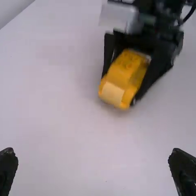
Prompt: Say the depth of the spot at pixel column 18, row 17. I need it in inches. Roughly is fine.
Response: 16 inches

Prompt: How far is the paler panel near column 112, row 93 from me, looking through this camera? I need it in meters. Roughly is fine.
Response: 0.23 meters

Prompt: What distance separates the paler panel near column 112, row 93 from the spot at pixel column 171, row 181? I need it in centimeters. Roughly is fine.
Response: 14 centimeters

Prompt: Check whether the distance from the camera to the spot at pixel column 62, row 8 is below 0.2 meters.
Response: no

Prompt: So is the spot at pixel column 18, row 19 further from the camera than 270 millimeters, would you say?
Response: yes

